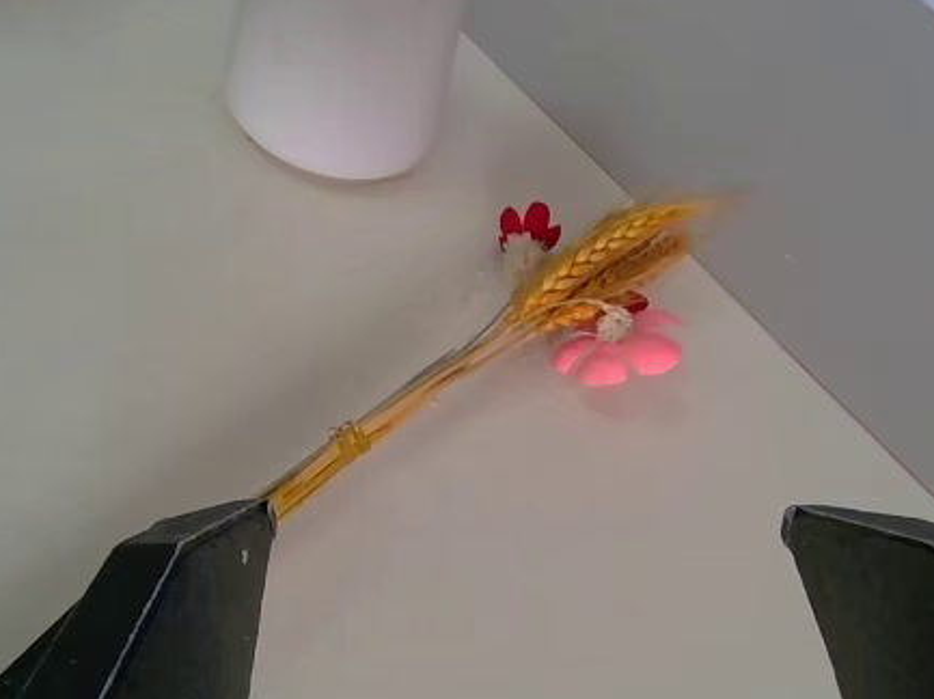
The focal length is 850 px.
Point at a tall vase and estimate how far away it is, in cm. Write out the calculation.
Location: (333, 115)
Edge pixels: (239, 24), (452, 60)
Span in pixels = √((452 - 239)² + (60 - 24)²) = 216 px
Actual span ≈ 7.4 cm
Distance from the camera = focal length × actual span / span in pixels = 850 × 7.4 / 216 = 29.1 cm
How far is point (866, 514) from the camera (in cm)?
9.1
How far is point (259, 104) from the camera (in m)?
0.302
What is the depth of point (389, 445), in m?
0.270
